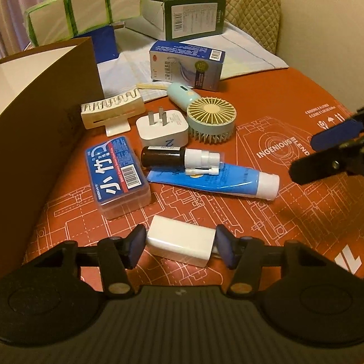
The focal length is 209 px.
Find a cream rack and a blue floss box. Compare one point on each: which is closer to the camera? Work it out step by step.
Cream rack: pixel (111, 110), depth: about 24.8 cm
Blue floss box: pixel (116, 173), depth: about 19.7 cm
Comparison: 19.7 < 24.8
Answer: blue floss box
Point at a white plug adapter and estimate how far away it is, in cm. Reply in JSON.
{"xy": [161, 129], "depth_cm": 23.5}
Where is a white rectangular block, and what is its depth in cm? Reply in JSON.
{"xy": [182, 244], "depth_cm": 14.4}
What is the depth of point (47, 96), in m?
0.18
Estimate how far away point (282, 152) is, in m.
0.25
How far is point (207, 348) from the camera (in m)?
0.04
